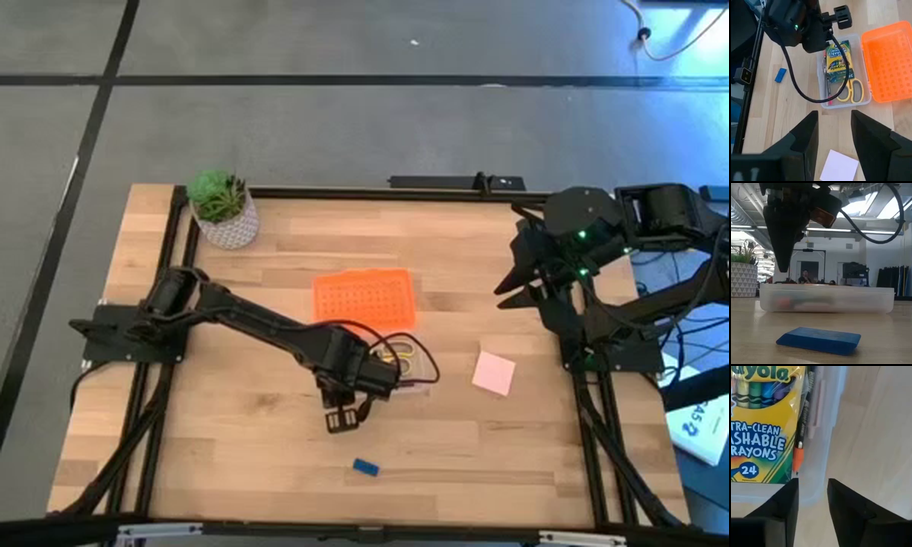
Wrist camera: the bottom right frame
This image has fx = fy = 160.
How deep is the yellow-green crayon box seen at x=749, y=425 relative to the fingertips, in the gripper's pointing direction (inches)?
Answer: Around 0.8 inches
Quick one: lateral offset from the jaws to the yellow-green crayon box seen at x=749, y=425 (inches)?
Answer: Left 1.8 inches
